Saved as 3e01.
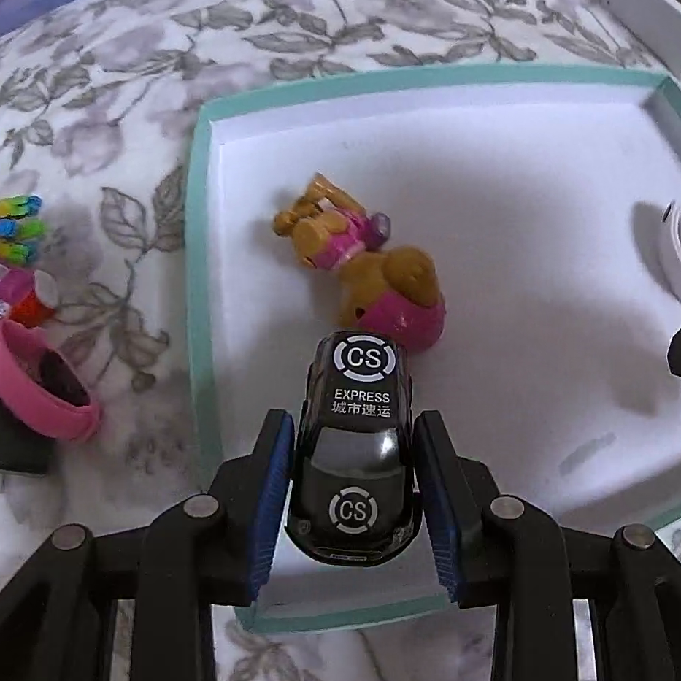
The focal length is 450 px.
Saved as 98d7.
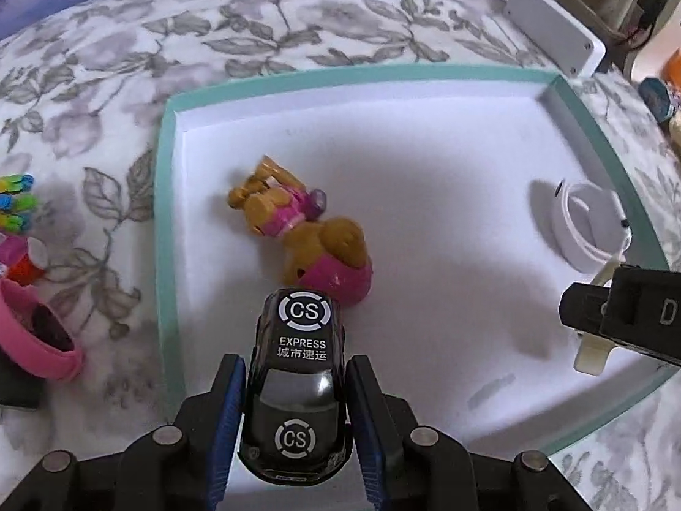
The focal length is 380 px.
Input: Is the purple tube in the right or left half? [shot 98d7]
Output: left
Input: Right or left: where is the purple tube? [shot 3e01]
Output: left
